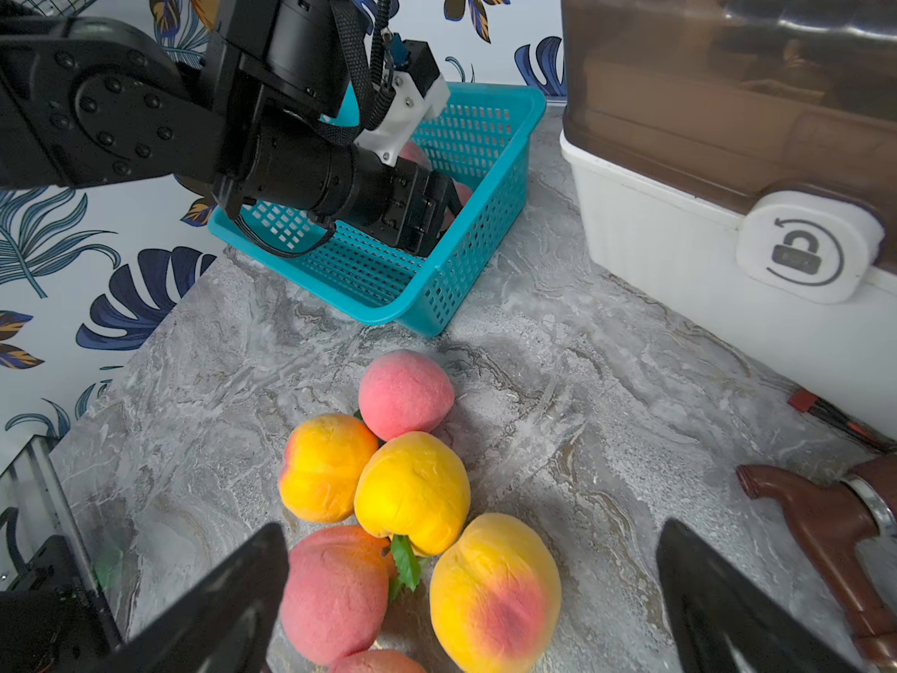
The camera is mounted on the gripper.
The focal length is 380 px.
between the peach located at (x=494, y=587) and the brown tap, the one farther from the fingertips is the brown tap.
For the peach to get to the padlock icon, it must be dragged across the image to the right.
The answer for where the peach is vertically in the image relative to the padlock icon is down.
